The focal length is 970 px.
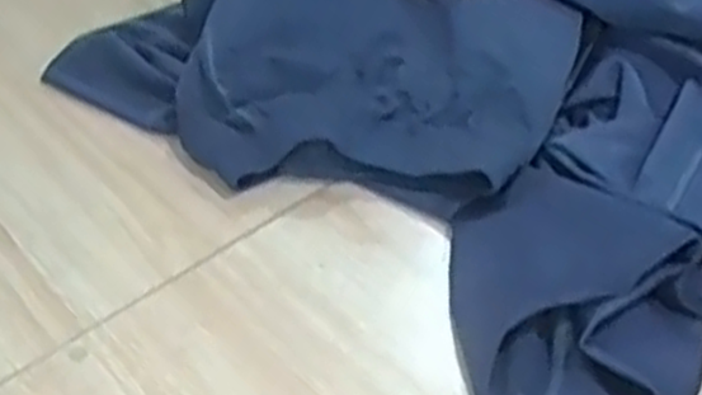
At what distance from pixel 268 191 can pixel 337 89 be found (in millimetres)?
100

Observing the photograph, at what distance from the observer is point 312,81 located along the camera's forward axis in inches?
29.86

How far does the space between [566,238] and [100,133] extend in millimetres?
377

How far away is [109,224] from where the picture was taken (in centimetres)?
70.2

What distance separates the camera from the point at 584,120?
0.718m

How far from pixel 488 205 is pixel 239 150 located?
0.187 meters

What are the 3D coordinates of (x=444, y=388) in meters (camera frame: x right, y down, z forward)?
(0.053, 0.110, 0.586)

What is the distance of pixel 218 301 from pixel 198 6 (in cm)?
28.8

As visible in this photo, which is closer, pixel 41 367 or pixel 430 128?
pixel 41 367

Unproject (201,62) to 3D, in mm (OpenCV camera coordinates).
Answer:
(-119, -107, 765)

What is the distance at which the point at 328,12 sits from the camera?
0.783 metres

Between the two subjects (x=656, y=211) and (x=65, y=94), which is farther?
(x=65, y=94)

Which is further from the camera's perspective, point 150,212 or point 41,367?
point 150,212

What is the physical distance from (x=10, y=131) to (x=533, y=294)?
439 mm

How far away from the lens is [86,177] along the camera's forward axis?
73.7cm

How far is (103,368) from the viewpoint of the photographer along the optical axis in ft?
2.003

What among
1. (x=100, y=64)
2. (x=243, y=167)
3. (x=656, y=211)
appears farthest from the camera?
(x=100, y=64)

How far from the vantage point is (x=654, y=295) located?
614 mm

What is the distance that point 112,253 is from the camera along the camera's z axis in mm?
678

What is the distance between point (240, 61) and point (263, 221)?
137 millimetres

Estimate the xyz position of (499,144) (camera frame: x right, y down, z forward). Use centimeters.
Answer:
(10.2, -3.8, 69.4)

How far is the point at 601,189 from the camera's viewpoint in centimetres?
66.5

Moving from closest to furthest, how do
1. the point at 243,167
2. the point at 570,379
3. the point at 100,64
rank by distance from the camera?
the point at 570,379, the point at 243,167, the point at 100,64
